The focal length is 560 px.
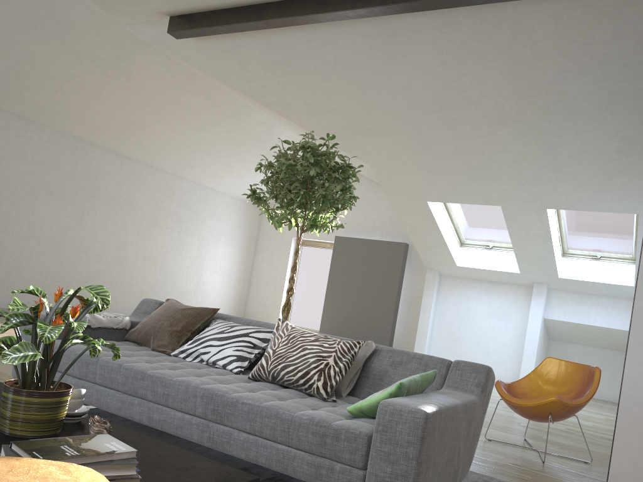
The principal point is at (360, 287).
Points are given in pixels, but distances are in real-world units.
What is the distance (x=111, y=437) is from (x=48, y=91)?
7.63m

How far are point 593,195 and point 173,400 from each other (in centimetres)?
558

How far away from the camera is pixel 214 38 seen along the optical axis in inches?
246

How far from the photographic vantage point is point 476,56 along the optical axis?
17.3ft

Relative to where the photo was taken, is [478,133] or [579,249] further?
[579,249]

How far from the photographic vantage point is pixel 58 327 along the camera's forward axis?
1.68 metres

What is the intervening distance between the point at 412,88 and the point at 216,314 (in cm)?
357

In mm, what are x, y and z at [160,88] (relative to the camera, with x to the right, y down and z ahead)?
(-2833, -2817, 7907)

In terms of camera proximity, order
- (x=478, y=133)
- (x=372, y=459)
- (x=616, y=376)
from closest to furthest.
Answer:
(x=372, y=459)
(x=478, y=133)
(x=616, y=376)

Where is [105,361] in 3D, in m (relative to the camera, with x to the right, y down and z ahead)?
(-1.30, 0.38, 2.84)

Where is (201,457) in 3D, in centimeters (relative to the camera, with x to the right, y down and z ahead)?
(-50, 54, 175)

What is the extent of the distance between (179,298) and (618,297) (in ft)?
26.1

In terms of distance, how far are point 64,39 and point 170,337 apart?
5219 mm

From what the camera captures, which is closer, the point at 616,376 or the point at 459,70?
the point at 459,70

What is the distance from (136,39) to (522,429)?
249 inches

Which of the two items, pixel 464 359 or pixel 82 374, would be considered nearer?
pixel 82 374

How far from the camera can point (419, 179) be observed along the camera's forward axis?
24.4 ft

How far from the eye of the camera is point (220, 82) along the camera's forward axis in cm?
695

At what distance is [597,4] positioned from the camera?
14.5 feet

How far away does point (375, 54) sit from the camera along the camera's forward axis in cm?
567

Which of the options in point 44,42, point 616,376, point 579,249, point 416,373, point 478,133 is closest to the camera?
point 416,373

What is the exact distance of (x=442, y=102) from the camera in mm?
5974

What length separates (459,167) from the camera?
22.6 feet
